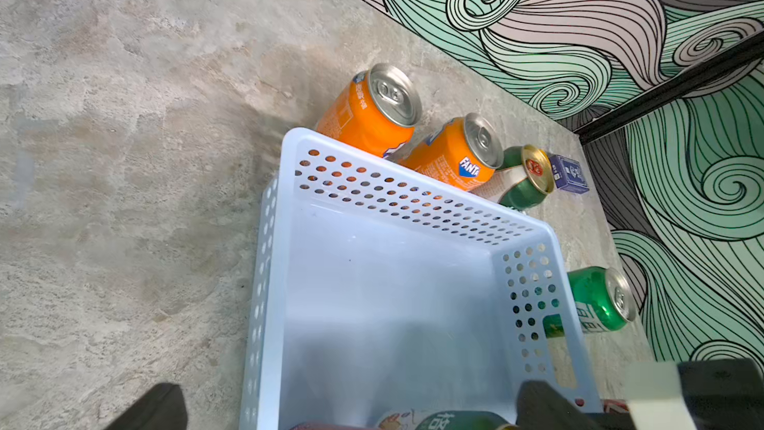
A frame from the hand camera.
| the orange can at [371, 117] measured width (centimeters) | 6.3 |
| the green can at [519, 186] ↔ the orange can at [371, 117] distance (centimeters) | 18.9 |
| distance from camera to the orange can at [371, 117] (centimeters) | 26.3 |
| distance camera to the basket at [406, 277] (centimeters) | 35.8 |
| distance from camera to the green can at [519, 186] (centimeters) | 35.7 |
